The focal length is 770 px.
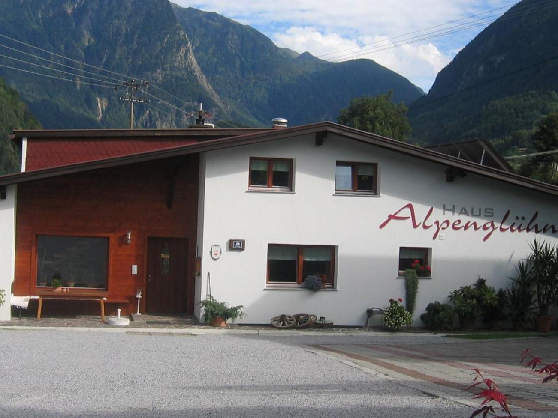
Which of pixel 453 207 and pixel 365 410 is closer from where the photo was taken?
pixel 365 410

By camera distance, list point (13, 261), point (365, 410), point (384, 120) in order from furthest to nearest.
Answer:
point (384, 120) > point (13, 261) > point (365, 410)

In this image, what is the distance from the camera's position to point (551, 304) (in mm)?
20338

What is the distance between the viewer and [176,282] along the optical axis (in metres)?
19.8

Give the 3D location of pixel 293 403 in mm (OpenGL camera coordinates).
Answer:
(155, -2205, -8884)

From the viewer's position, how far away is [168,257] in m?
19.6

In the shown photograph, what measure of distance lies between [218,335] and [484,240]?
303 inches

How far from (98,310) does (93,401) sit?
10650 mm

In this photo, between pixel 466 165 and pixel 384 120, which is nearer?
pixel 466 165

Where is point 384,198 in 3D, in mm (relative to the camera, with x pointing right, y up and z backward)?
(2653, 260, -19676)

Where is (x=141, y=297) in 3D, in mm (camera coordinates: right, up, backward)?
(-3454, -2216, -19397)

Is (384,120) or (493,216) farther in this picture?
(384,120)

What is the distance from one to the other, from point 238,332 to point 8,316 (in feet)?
17.5

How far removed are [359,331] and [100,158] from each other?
8676mm

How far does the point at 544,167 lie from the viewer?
2628 inches

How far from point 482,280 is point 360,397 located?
11.5 meters

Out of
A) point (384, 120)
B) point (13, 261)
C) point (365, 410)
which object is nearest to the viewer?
point (365, 410)

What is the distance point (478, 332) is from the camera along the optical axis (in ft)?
64.8

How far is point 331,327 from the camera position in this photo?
63.3ft

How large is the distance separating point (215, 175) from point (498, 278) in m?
7.83

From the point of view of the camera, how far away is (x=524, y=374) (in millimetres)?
12255

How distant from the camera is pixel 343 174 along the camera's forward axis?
19657 millimetres

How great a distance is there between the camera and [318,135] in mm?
19173
